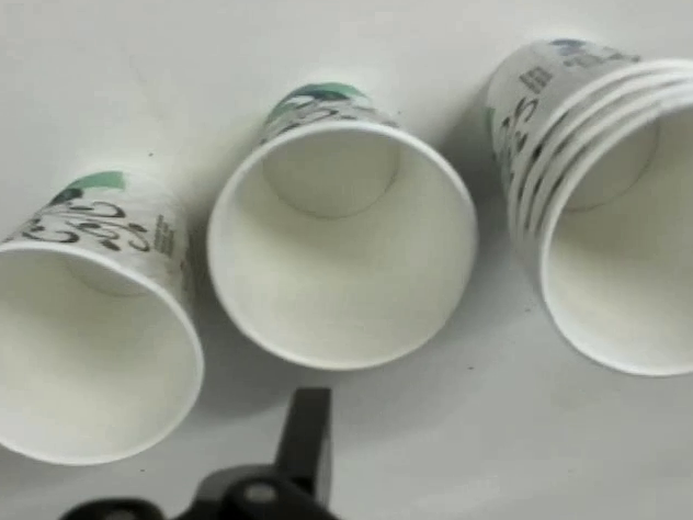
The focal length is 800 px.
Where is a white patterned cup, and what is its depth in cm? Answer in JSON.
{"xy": [70, 354], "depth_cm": 33.1}
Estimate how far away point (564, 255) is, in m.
0.302
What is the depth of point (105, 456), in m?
0.287
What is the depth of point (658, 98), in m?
0.220
